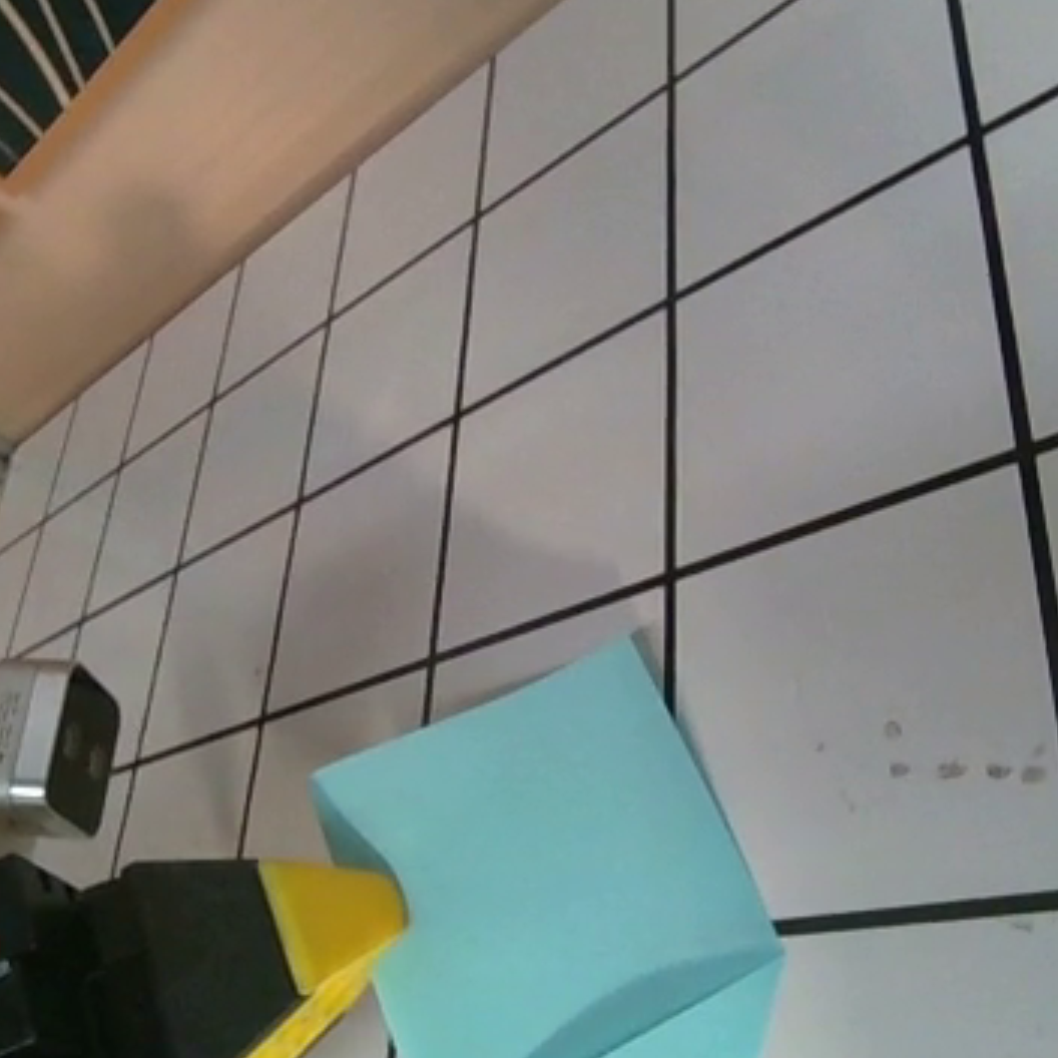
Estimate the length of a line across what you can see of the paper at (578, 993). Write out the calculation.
Actual size ~ 9.8 cm
Edges: (398, 1044), (775, 939)
Size in pixels = sqrt((775 - 398)**2 + (1044 - 939)**2) = 391 px
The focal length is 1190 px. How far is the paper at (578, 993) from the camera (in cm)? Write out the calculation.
Distance from the camera = focal length * actual size / size in pixels = 1190 * 9.8 / 391 = 29.8 cm
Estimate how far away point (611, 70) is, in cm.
45.5
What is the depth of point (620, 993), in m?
0.287
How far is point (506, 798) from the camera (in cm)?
31.6
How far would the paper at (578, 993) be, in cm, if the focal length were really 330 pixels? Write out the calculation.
Distance from the camera = focal length * actual size / size in pixels = 330 * 9.8 / 391 = 8.3 cm
